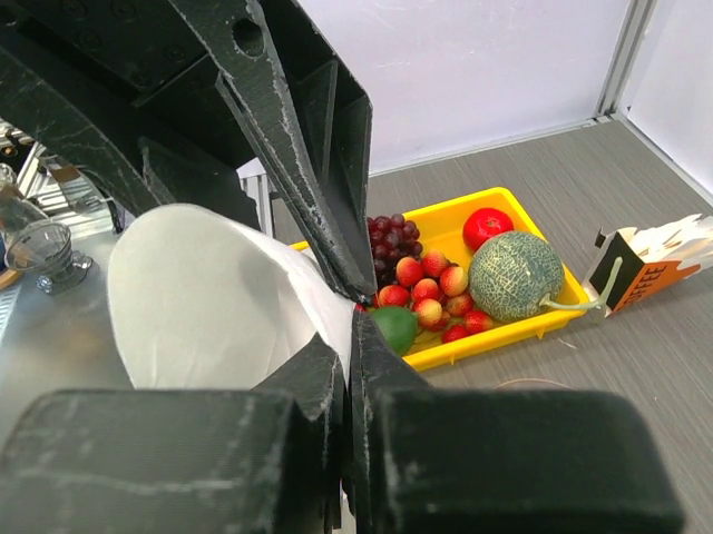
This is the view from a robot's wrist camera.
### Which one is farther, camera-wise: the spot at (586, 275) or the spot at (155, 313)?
Farther: the spot at (586, 275)

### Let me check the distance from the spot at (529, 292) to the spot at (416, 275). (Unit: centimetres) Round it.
I get 15cm.

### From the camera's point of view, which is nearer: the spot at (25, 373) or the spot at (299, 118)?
It's the spot at (299, 118).

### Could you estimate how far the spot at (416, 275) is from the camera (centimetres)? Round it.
Its depth is about 59cm.

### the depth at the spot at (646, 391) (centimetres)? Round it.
53cm from the camera.

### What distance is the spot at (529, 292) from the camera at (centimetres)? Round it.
It's roughly 52cm from the lens.

